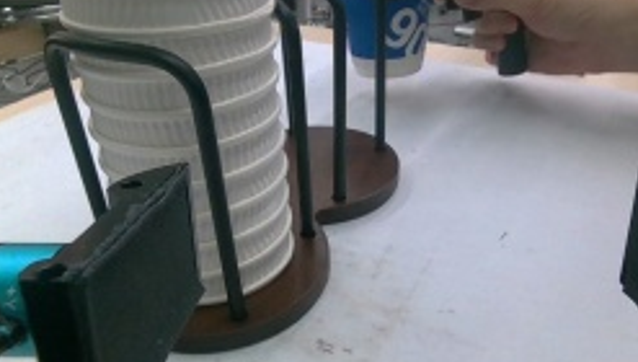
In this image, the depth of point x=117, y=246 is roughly 0.08 m.
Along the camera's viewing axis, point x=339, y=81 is 0.28 m out.
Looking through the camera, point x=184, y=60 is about 0.19 m away.
